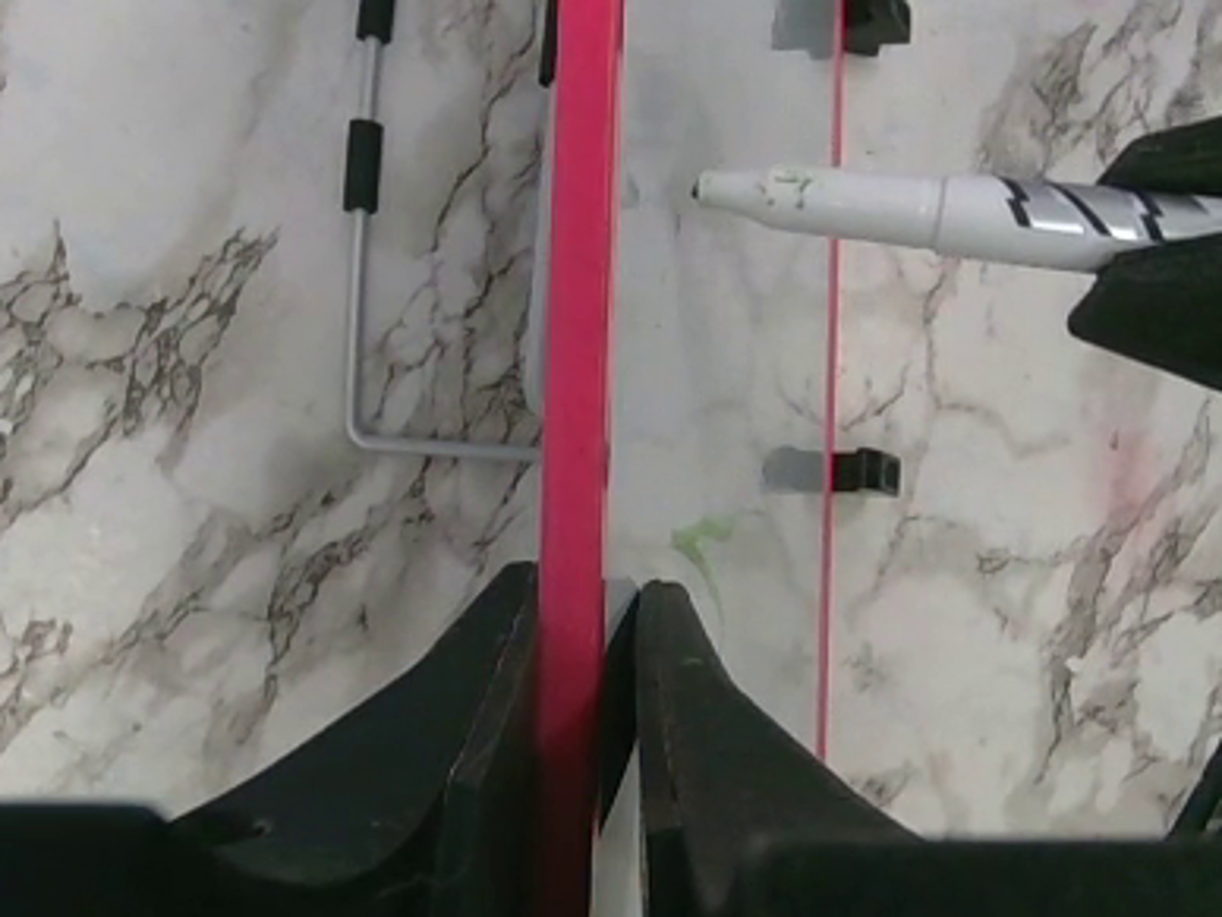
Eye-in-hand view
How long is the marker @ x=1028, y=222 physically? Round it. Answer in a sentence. Physically, the marker @ x=1028, y=222 is about 6 cm in length.
